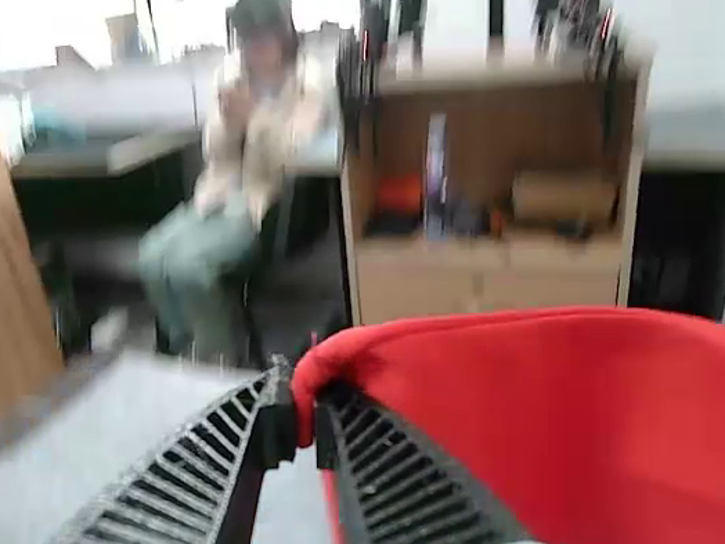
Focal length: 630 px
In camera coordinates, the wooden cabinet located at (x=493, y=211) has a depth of 1.3 m.
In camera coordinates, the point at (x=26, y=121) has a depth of 1.9 m.
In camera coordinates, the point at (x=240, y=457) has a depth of 0.1 m.
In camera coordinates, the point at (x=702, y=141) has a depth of 1.2 m.
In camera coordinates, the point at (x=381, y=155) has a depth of 1.3 m.
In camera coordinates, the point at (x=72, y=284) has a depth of 2.0 m.
